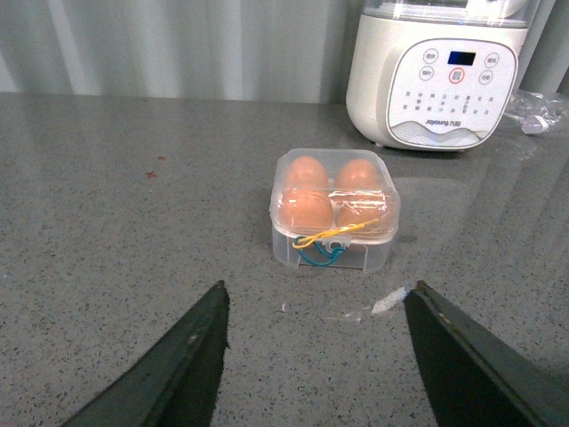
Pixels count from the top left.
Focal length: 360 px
**Compare the depth of the surface at (316,298) and the surface at (240,205). Which is farther? Use a full sentence.**
Between the surface at (240,205) and the surface at (316,298), the one that lies farther from the camera is the surface at (240,205).

**is the surface at (216,68) more distant from the lens than the egg at (304,207)
Answer yes or no. Answer "null" if you can't see it.**
Yes

**Find which of the surface at (269,272) and the surface at (31,179) lies farther from the camera. Use a full sentence.**
Of the surface at (269,272) and the surface at (31,179), the more remote from the camera is the surface at (31,179).

